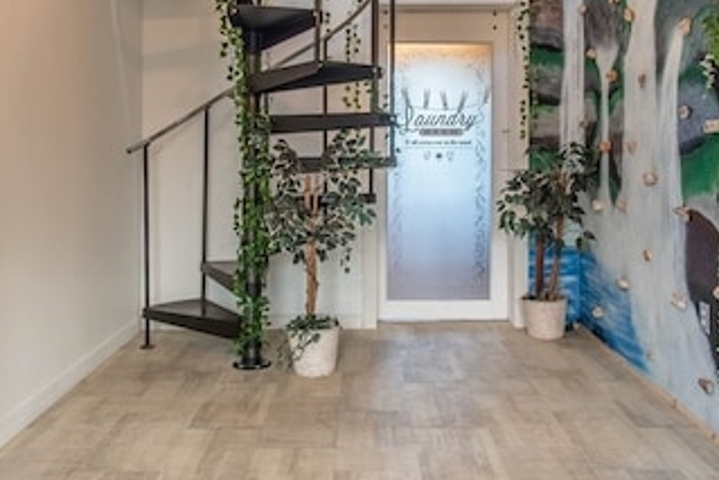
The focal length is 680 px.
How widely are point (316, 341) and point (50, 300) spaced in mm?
1261

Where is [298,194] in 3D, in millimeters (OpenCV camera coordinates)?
(-332, -258, 3728)

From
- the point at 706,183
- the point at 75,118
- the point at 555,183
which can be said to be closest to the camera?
the point at 706,183

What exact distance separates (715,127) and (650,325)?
1144mm

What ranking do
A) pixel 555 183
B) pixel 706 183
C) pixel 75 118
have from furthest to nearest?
pixel 555 183 → pixel 75 118 → pixel 706 183

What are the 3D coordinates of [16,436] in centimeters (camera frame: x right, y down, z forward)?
(-135, 76, 282)

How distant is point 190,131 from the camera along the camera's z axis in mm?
4280

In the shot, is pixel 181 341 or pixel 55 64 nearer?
pixel 55 64

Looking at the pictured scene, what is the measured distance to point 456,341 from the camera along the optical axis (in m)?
4.17

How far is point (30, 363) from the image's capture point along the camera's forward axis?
295 centimetres

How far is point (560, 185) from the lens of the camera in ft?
13.2

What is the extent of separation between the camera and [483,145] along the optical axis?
447 centimetres

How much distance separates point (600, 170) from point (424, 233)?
3.90ft

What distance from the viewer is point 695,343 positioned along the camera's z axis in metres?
2.90

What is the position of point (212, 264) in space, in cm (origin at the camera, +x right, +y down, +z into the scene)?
(-85, 13, 403)

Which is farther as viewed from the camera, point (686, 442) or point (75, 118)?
point (75, 118)

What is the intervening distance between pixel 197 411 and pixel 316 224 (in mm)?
1095

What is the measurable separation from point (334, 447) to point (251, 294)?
108 cm

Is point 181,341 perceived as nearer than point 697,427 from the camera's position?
No

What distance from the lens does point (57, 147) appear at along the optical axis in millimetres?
3094

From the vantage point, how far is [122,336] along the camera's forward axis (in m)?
4.04

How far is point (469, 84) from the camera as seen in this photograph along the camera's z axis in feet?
14.5

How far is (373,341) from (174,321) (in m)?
1.16
